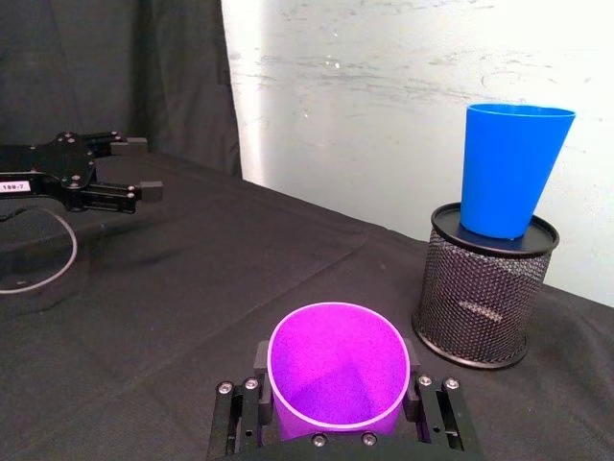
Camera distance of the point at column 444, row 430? about 4.9 inches
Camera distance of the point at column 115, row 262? about 15.8 inches
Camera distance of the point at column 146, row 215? about 20.4 inches
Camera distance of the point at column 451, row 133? about 27.1 inches
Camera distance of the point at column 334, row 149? about 34.5 inches
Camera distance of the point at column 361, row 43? about 29.5 inches
